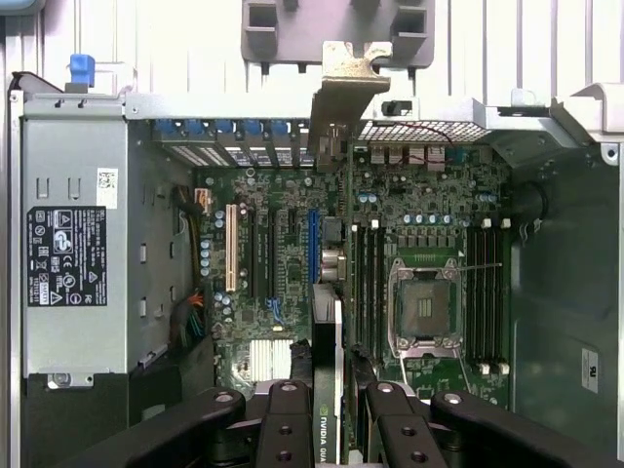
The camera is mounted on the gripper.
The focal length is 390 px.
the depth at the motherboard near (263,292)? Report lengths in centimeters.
39.2
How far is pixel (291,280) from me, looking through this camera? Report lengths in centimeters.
39.2
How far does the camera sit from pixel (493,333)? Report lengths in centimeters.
39.7
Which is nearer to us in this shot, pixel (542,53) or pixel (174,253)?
pixel (174,253)
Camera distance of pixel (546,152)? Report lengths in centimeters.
29.3
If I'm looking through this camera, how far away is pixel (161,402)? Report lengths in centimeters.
26.6
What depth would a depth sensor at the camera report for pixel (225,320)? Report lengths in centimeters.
38.9
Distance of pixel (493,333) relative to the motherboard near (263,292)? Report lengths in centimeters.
24.3
